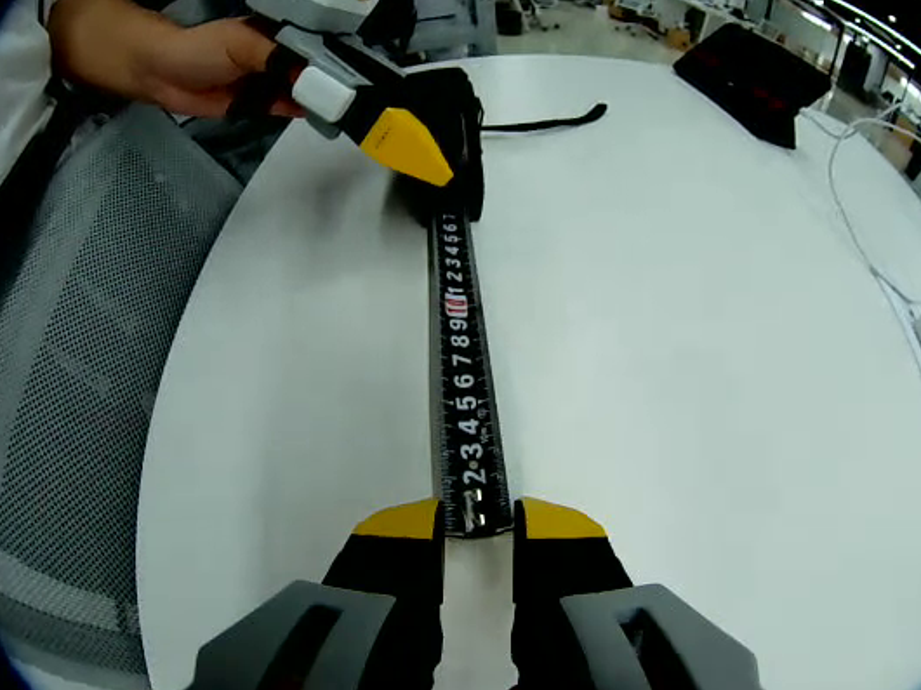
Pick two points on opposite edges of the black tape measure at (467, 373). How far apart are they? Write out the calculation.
Physical span ≈ 2.2 cm
Endpoints: (432, 379), (490, 370)
Apparent span = sqrt((490 - 432)^2 + (379 - 370)^2) = 59 px
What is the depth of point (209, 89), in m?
0.170
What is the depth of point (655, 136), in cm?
28.4
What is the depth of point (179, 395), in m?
0.165
